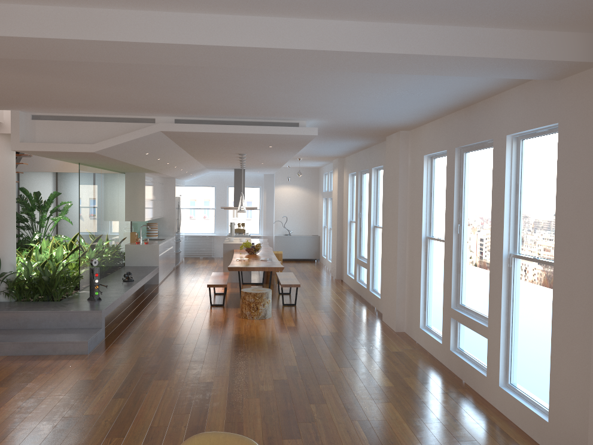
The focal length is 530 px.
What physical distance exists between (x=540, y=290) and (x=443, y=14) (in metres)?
2.26

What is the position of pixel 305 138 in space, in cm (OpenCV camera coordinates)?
(11, -104, 653)

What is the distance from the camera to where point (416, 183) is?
22.2 ft

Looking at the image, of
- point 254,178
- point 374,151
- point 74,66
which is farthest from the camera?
point 254,178

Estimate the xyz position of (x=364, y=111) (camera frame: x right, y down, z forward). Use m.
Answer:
(0.71, -1.17, 5.57)

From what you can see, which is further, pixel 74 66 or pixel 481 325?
pixel 481 325

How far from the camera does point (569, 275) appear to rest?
11.6 feet

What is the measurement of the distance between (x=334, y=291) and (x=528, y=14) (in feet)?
25.7

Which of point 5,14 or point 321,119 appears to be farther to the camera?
point 321,119

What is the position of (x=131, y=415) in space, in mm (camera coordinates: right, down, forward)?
(-1336, 1566, 4307)

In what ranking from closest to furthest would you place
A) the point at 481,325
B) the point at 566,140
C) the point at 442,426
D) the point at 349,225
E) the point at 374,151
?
1. the point at 566,140
2. the point at 442,426
3. the point at 481,325
4. the point at 374,151
5. the point at 349,225

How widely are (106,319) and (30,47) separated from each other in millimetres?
5330

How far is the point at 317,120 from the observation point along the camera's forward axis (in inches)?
246

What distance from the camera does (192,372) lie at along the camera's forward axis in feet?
17.7

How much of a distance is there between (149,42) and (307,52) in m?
0.89

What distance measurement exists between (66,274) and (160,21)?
5619 millimetres

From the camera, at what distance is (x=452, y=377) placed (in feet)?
17.6

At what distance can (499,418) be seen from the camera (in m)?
4.35

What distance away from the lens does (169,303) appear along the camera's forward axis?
29.2ft

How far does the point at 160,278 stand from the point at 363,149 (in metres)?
4.97

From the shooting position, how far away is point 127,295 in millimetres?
7967

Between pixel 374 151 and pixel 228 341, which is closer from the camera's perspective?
pixel 228 341

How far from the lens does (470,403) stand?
15.3 feet
